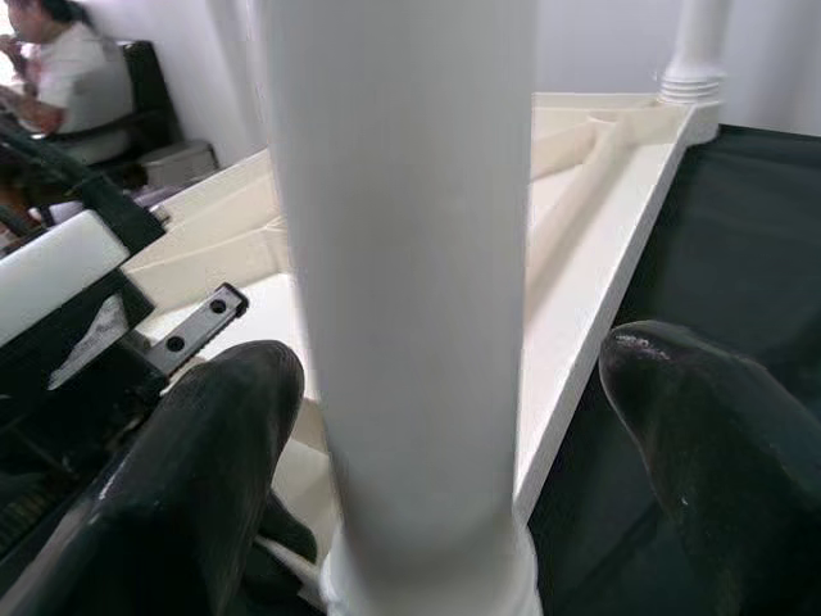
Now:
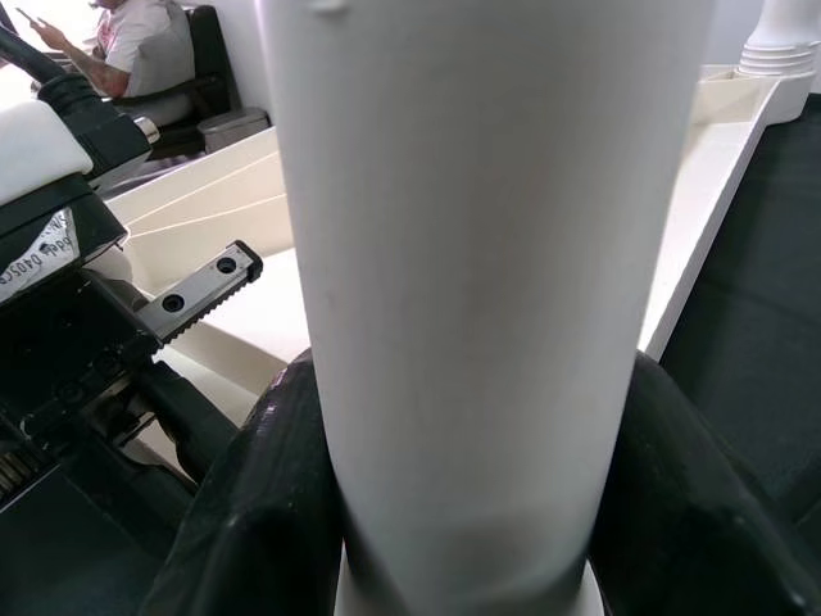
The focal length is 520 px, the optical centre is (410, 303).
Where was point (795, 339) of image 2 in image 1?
[709, 337]
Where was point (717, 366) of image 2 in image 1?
hidden
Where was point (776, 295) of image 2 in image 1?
[694, 300]
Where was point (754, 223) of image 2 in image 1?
[677, 237]
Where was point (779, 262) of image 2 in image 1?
[697, 271]
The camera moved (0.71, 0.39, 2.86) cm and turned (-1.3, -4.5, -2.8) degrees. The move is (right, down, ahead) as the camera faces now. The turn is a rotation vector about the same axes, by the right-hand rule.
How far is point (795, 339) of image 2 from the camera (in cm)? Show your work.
In image 1: (709, 337)
Lens distortion: small
With the camera's turn undone = (709, 337) rotated by (1.3, 4.5, 2.8) degrees = (764, 343)
Parallax in x = 764 − 795 = -31 px
Pixels from centre = 764 − 410 = 354 px
Depth = (focal length × move right − pixels from centre × move ahead) ÷ parallax = (520 × 0.71 − 354 × 2.86) ÷ (-31) = (369.2 − 1012.44) ÷ (-31) = -643.24 ÷ (-31) = 20.7 cm
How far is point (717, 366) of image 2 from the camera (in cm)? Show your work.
In image 1: hidden, so can't triangulate
Depth by eye ≈ 19.3 cm
